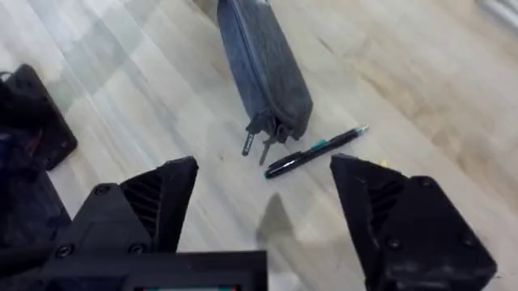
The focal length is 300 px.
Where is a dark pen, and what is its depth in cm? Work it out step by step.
Location: (315, 151)
Opposite edges: (264, 174), (367, 128)
Span in the image = sqrt((367 - 264)^2 + (174 - 128)^2) = 113 px
True span: about 14.1 cm
Distance = focal length * true span / span in the image = 300 * 14.1 / 113 = 37.4 cm
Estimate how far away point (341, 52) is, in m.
0.400
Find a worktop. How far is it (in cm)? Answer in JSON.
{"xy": [421, 89], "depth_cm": 36.7}
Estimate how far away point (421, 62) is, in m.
0.373
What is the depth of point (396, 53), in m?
0.382
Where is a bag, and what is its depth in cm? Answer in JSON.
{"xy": [263, 65], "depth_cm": 32.2}
